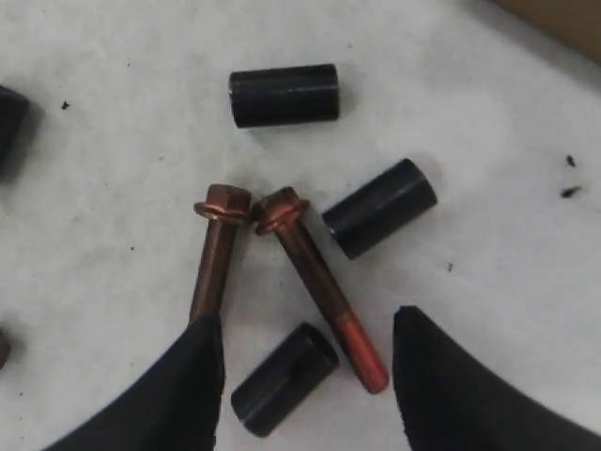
What's the distance to the point at (41, 78) from the camera position?
A) 28.2 cm
B) 14.7 cm
C) 7.6 cm
B)
Let me know the depth of the white cloth near (113, 281).
A) 32.0 cm
B) 15.4 cm
B)
Straight-line distance, the point at (286, 187) to the white cloth near (113, 281)?
A) 10.1 cm
B) 4.3 cm
C) 2.9 cm
D) 6.6 cm
D)
Tell me how far into the scene the point at (255, 262) sits, measured from the camera.
A) 3.9 cm
B) 15.4 cm
C) 6.2 cm
D) 9.8 cm
B)
In this picture, how far from the camera is the point at (249, 415)?
A) 6.9 cm
B) 4.7 cm
C) 14.6 cm
D) 10.0 cm
C)
Estimate the distance from the camera to the point at (286, 187).
A) 7.6 cm
B) 15.0 cm
B)
